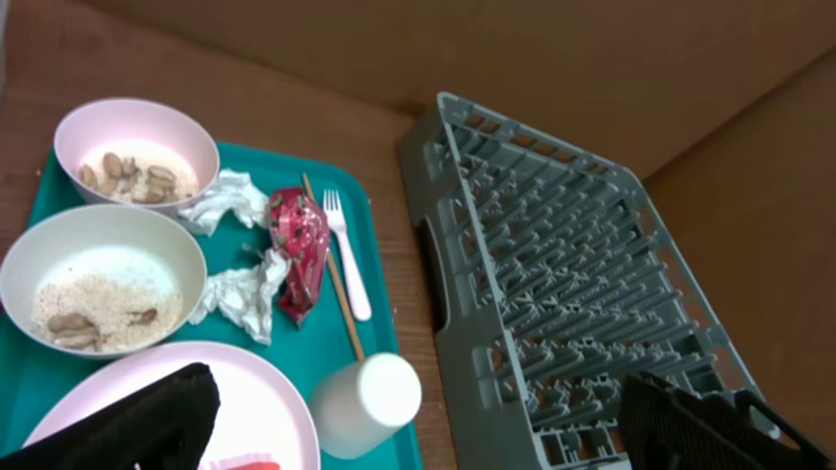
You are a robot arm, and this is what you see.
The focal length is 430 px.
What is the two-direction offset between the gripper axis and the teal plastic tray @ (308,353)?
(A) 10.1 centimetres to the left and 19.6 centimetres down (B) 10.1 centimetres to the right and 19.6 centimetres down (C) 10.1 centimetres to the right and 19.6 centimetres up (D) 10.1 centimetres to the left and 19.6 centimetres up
A
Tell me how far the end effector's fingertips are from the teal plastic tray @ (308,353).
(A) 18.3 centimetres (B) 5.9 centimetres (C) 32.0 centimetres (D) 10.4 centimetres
C
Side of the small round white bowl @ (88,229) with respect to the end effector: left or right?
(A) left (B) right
A
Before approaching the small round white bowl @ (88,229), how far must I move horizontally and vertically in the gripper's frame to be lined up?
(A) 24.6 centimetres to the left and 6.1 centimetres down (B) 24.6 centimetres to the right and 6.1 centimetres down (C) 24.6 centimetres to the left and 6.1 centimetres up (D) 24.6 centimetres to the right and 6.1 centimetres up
A
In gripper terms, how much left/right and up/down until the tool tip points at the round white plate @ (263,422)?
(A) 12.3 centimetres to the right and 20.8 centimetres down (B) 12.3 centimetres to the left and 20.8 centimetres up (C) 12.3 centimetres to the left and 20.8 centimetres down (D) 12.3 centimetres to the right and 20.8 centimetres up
C
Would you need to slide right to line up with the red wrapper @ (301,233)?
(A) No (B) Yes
A
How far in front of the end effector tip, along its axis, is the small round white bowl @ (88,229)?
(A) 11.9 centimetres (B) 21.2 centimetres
B
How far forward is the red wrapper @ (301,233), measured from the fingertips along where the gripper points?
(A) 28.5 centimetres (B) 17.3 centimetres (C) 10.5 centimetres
A
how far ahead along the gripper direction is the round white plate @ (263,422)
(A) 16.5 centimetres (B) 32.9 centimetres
A
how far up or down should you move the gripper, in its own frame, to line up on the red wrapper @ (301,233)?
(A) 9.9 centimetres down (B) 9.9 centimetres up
A
